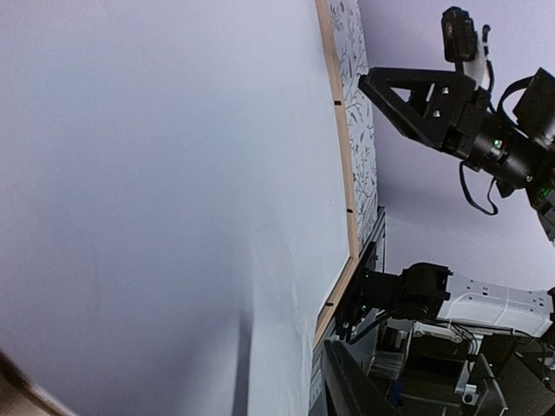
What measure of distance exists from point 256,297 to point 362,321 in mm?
363

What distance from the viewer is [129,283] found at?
10.9 centimetres

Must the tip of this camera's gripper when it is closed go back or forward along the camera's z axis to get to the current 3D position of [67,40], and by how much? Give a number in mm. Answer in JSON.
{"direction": "back", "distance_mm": 20}

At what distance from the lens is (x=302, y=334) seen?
267mm

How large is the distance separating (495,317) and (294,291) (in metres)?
0.339

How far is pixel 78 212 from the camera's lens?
8.9cm

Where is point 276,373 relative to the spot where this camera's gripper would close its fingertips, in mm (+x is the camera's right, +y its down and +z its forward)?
(1, 95, 135)

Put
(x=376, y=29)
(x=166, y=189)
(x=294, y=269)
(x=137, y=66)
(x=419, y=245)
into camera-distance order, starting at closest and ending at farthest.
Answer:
(x=137, y=66) < (x=166, y=189) < (x=294, y=269) < (x=376, y=29) < (x=419, y=245)

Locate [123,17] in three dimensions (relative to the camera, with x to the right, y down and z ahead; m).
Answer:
(-0.061, -0.074, 0.091)

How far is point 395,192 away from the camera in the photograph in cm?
58.6

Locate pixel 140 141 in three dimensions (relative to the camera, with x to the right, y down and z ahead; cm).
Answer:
(-5.5, -2.5, 10.9)

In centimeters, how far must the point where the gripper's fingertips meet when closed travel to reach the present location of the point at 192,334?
6.7

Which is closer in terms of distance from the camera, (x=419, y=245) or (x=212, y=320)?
(x=212, y=320)

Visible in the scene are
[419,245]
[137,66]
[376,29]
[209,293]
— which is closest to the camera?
[137,66]

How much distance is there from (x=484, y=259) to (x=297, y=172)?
22.62 inches

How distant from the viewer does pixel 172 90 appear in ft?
0.394

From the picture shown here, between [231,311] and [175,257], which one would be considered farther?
[231,311]

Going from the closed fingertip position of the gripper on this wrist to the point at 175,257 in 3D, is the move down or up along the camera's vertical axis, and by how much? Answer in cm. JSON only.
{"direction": "up", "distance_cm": 2.7}

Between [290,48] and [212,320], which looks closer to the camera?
[212,320]

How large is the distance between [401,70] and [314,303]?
23.0 cm

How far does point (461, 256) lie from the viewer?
0.574 metres

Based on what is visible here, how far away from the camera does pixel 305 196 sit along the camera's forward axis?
24.5cm

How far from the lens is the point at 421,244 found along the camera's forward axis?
0.614m

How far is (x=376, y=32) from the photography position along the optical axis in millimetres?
442

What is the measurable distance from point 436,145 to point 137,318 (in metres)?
0.228

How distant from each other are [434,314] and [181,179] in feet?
1.352

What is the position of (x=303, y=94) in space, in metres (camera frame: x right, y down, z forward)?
(0.023, -0.088, 0.228)
